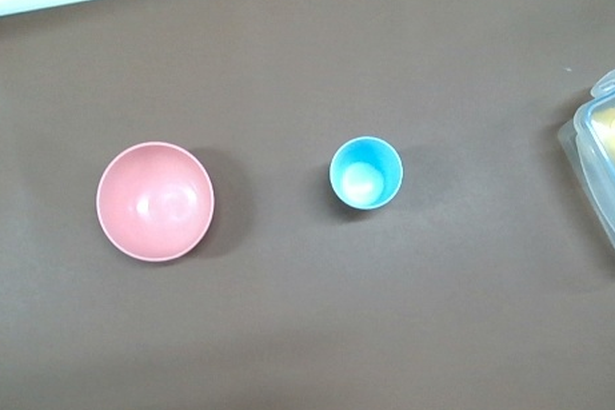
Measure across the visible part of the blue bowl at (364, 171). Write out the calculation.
True size ≈ 9.0 cm
Edge pixels: (366, 136), (366, 209)
Size in the image = 209 − 136 = 73 px
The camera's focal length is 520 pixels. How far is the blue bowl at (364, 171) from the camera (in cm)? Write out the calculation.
Depth = focal length × true size ÷ size in the image = 520 × 9.0 ÷ 73 = 64.1 cm
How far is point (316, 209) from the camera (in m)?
0.633
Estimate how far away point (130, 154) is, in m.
0.600
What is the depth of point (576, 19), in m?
0.625
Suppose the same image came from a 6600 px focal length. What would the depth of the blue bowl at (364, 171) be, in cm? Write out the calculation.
Depth = focal length × true size ÷ size in the image = 6600 × 9.0 ÷ 73 = 813.7 cm
